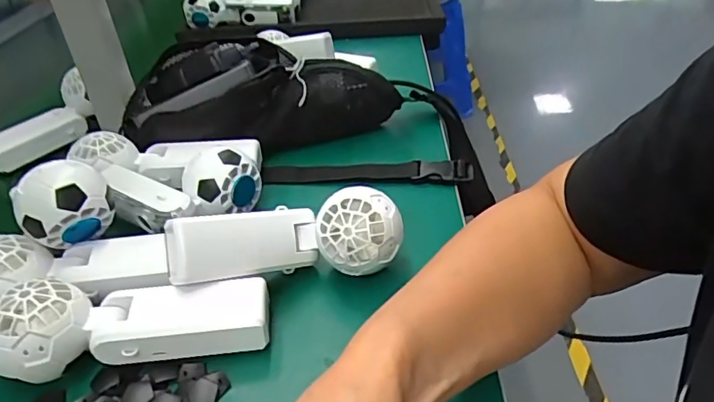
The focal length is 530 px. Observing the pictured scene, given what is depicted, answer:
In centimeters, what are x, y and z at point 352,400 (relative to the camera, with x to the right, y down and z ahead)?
(-0.2, 7.2, 19.0)

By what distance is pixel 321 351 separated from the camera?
13.63 inches

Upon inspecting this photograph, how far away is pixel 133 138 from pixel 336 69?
0.704ft

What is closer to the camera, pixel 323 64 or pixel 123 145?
pixel 123 145

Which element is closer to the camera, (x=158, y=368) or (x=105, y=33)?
(x=158, y=368)

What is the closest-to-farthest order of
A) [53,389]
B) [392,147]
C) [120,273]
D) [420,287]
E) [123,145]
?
[420,287] → [53,389] → [120,273] → [123,145] → [392,147]

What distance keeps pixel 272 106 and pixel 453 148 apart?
0.213 meters

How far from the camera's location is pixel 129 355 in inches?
12.88

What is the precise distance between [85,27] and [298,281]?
14.40 inches

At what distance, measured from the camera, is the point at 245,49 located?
1.885ft

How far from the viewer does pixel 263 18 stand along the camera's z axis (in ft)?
2.802

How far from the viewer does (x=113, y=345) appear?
0.322m

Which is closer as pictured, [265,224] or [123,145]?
[265,224]

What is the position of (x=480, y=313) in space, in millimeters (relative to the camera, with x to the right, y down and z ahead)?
(61, 55, 258)

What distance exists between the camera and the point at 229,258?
1.160ft

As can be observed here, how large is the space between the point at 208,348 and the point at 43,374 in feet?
0.319

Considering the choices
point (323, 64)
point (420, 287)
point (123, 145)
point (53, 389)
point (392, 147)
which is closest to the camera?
point (420, 287)

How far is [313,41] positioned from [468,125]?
1567 millimetres

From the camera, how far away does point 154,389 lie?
32.2 centimetres

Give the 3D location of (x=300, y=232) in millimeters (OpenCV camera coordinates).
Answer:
(-42, 23, 387)

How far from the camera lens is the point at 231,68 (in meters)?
0.521

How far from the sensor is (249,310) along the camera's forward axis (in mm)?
334

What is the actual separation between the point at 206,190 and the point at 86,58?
25.9cm
